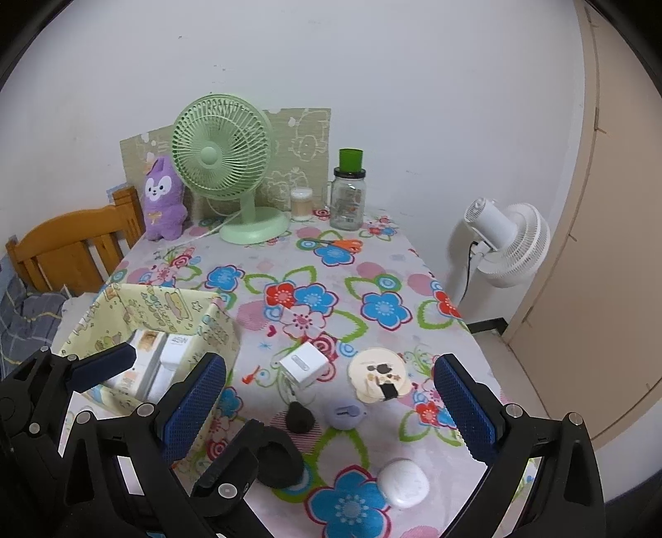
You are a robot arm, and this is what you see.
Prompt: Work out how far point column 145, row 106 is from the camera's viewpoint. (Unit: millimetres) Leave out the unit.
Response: 414

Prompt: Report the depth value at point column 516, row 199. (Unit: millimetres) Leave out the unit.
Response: 738

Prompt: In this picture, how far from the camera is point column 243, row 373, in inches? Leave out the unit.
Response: 11.5

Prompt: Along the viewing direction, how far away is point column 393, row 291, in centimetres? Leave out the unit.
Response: 42.4

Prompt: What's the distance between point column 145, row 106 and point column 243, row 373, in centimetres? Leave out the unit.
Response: 70.5

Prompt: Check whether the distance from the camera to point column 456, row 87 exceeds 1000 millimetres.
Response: Nope

